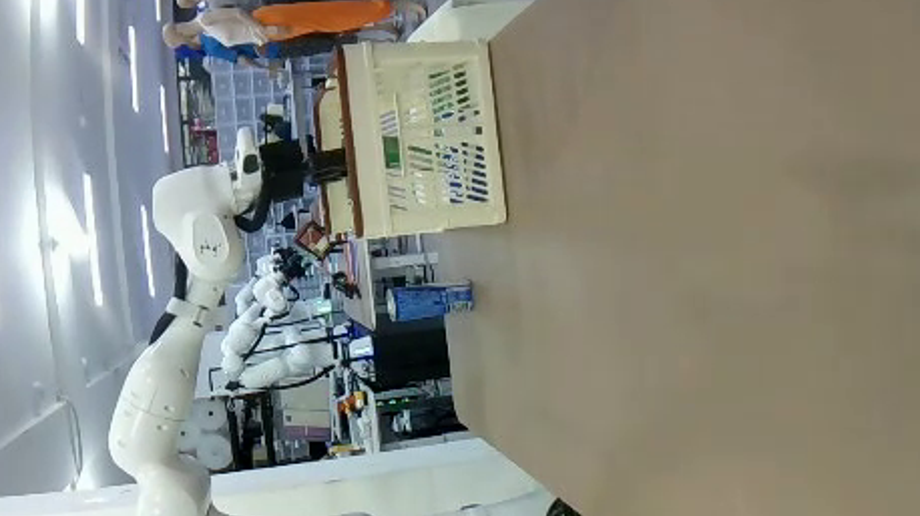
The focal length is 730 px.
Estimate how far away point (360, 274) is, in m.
2.969
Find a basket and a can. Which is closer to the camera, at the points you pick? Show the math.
Basket: pixel (422, 107), depth ≈ 85.1 cm
Can: pixel (426, 302), depth ≈ 105.7 cm
Depths: 85.1 < 105.7
Closer to the camera: basket
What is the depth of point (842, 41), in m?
0.317
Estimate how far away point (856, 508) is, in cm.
36.1
